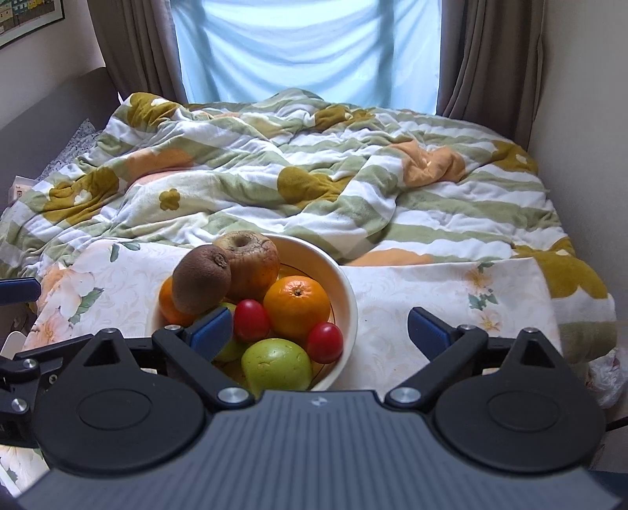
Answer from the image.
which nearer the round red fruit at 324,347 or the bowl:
round red fruit
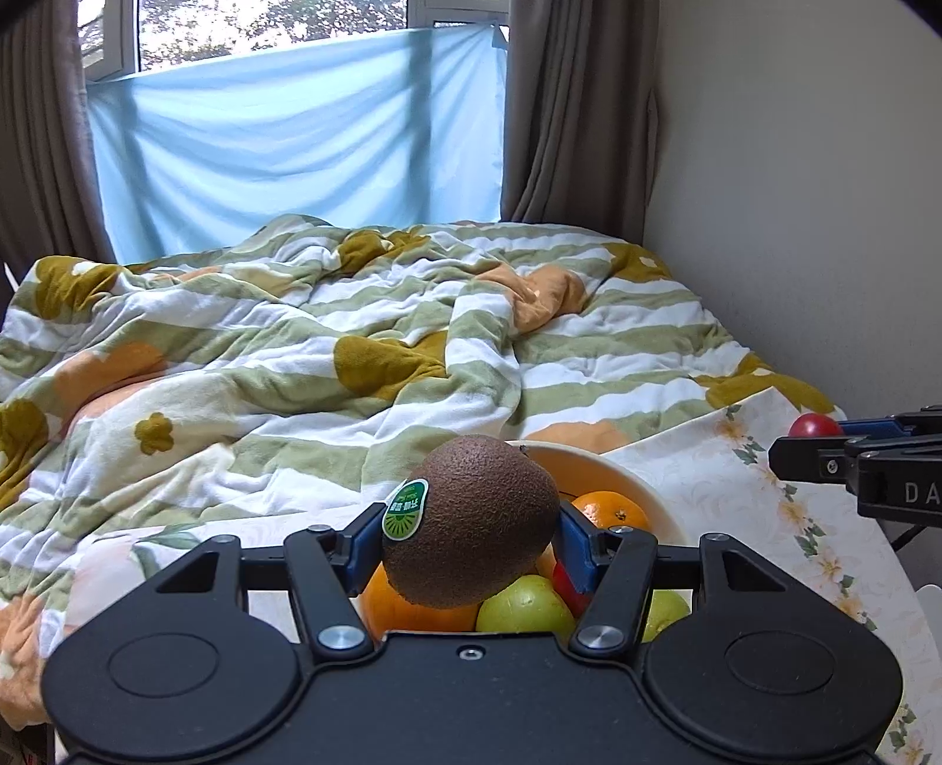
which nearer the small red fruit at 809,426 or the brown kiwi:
brown kiwi
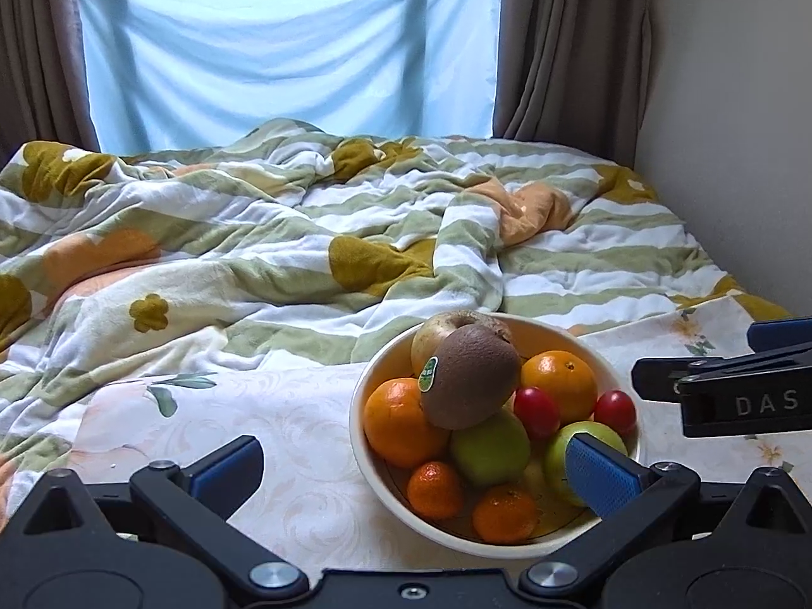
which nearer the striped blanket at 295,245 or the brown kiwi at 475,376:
brown kiwi
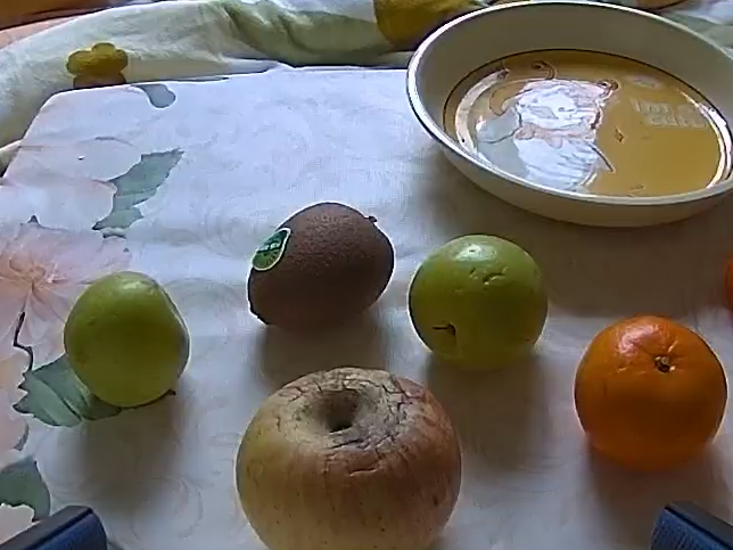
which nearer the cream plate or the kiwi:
kiwi
